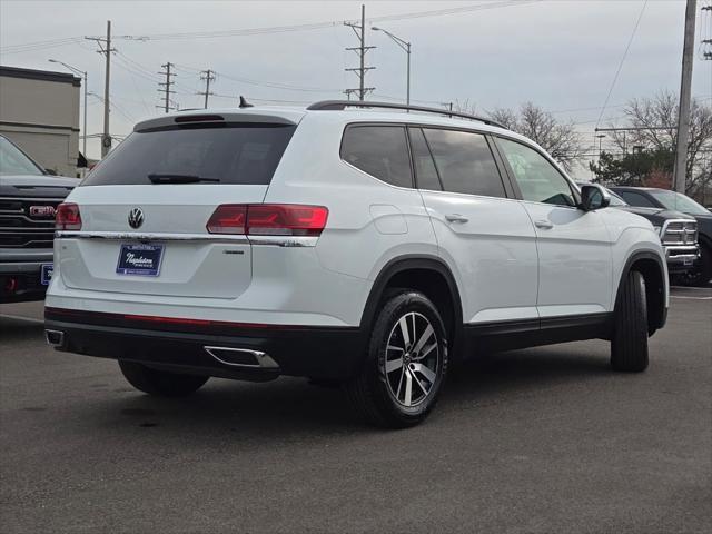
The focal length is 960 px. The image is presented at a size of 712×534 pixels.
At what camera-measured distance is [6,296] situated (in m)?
8.38

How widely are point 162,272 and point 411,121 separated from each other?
188 cm

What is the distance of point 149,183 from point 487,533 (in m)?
2.68

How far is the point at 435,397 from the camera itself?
5676 millimetres

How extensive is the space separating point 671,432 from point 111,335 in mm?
3235

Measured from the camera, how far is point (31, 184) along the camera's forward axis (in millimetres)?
8789

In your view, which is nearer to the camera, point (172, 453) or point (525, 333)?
point (172, 453)

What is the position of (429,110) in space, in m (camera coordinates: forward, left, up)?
(6.25, -0.48, 1.02)

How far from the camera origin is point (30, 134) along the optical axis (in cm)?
4769

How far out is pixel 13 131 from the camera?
155 ft

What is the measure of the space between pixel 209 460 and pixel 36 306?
8.01 m

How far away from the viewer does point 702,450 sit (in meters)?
5.20

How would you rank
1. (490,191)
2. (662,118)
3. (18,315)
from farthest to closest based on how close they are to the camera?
(662,118), (18,315), (490,191)

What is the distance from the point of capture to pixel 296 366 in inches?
192

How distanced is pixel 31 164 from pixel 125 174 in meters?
4.96

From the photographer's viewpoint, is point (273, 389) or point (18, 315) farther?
point (18, 315)

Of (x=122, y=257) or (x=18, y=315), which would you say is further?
(x=18, y=315)

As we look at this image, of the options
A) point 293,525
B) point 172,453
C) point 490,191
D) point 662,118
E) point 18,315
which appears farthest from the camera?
point 662,118

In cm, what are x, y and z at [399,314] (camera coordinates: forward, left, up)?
(535, -25, -26)

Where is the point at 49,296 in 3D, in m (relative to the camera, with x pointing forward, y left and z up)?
(5.56, 1.78, -0.17)

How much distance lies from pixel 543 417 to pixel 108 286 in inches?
107

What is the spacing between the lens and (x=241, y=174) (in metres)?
5.04

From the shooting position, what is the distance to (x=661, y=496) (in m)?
4.36
